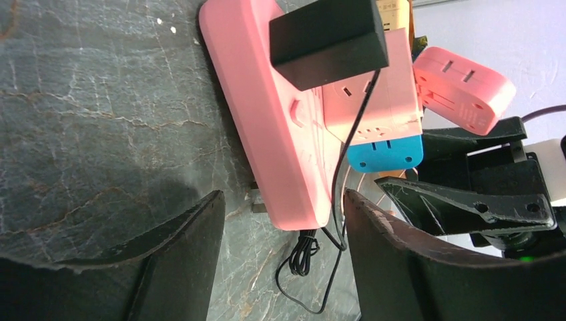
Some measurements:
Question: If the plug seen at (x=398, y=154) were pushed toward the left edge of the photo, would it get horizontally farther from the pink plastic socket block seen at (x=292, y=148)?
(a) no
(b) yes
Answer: a

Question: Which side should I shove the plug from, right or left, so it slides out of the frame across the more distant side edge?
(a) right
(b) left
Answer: a

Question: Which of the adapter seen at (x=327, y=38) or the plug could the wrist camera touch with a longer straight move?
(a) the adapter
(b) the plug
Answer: b

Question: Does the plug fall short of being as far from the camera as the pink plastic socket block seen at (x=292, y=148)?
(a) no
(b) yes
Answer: a

